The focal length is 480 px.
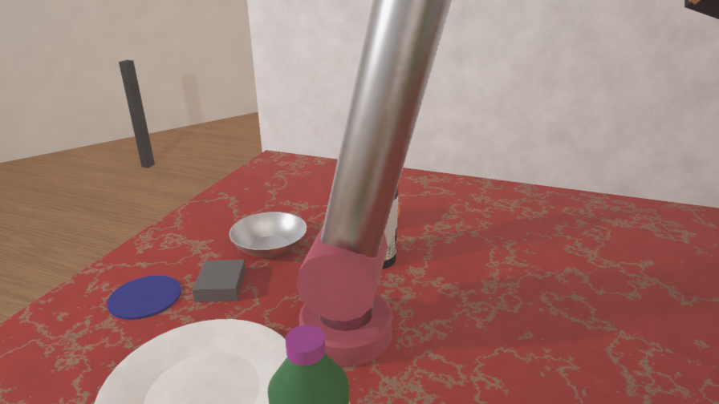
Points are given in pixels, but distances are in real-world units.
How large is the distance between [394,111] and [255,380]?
332 millimetres

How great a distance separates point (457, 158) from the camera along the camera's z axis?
3.457 ft

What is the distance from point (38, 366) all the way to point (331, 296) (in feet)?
1.17

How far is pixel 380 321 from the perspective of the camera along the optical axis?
1.906 feet

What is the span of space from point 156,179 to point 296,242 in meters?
2.26

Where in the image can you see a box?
(220, 280)

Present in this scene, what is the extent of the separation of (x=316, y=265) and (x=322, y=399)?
17.1cm

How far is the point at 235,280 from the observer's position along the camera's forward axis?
67.8 cm

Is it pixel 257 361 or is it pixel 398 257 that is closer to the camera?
pixel 257 361

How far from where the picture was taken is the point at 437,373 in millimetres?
552

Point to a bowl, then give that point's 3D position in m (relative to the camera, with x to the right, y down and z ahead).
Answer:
[268, 233], at (-0.155, 0.054, 0.826)

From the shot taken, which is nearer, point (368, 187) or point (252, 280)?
point (368, 187)

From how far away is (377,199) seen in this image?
488mm

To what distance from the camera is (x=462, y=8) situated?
924 millimetres

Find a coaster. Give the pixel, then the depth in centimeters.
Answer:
(144,297), 67.4 centimeters

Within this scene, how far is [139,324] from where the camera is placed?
2.068ft

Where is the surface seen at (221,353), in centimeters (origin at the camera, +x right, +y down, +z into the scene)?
(-16.4, 18.1, 57.6)

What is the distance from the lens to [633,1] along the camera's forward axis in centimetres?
82.8

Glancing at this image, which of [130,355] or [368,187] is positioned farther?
[130,355]

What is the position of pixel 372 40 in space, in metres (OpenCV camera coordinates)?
(0.012, -0.142, 0.425)
